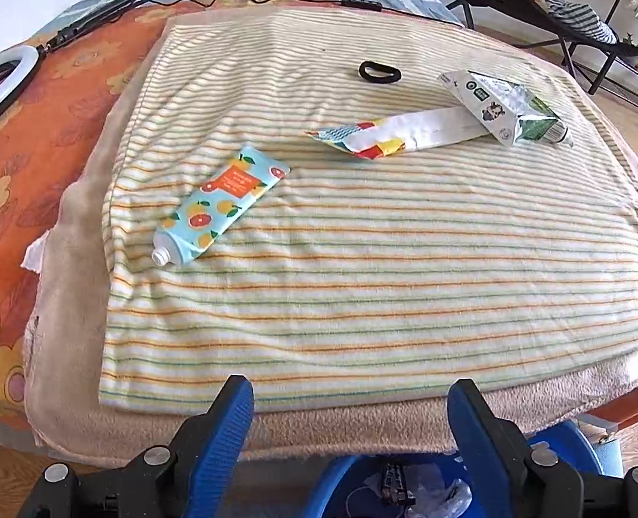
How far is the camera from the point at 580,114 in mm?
393

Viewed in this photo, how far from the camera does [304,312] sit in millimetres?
189

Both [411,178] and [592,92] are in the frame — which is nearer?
[411,178]

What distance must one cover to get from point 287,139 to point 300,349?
15.6 cm

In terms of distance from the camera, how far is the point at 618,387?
0.178 meters

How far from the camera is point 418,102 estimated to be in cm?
30.8

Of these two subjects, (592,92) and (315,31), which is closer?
(315,31)

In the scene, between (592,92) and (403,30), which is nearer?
(403,30)

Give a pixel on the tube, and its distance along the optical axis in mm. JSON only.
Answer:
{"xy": [220, 204], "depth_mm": 208}

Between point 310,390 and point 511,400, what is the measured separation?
0.112 metres

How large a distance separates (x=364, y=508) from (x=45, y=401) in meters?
0.374

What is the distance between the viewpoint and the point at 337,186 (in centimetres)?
23.6

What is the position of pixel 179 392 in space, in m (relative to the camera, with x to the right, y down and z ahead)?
(-0.066, 0.060, 0.154)

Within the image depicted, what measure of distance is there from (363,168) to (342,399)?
0.514 ft

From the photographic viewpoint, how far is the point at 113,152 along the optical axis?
0.789 feet

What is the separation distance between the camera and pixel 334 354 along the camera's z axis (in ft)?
0.577

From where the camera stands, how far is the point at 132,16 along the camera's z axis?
1.491 ft

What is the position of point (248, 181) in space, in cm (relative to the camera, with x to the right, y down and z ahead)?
(-4.4, -4.9, 22.3)

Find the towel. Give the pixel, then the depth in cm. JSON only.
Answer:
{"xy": [406, 284], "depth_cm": 20.3}
